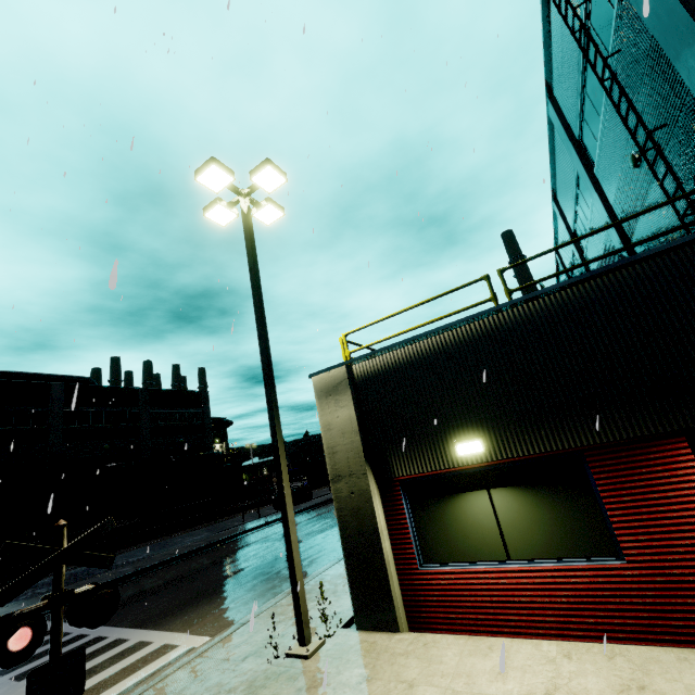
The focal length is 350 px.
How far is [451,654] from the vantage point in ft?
16.8

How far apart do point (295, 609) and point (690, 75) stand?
37.1 feet

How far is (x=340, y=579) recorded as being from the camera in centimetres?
932

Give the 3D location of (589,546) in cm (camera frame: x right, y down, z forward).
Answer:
(356, 294, 512)

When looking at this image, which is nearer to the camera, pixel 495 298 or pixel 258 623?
pixel 495 298

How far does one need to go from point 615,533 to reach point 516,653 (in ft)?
7.12

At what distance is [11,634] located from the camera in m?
3.13

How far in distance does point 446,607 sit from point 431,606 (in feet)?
0.89

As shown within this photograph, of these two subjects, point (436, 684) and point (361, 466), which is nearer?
point (436, 684)

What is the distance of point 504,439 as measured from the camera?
19.1ft

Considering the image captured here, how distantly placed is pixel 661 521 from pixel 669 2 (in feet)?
26.1

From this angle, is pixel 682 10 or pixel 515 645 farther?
pixel 682 10

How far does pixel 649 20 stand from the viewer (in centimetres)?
616

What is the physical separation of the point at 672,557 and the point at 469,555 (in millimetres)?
2696

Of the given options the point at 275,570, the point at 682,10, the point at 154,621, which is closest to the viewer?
the point at 682,10

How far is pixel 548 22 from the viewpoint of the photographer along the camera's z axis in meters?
11.2

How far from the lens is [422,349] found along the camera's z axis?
6801mm

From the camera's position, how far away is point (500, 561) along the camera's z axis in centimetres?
565

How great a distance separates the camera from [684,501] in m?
4.59

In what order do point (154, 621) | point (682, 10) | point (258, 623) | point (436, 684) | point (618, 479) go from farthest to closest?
1. point (154, 621)
2. point (258, 623)
3. point (682, 10)
4. point (618, 479)
5. point (436, 684)

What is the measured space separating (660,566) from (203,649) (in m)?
7.98

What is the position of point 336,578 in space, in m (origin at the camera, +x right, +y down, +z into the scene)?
(-0.31, 6.29, 9.48)

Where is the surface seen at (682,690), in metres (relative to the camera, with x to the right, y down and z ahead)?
(3.56, 3.64, 3.69)
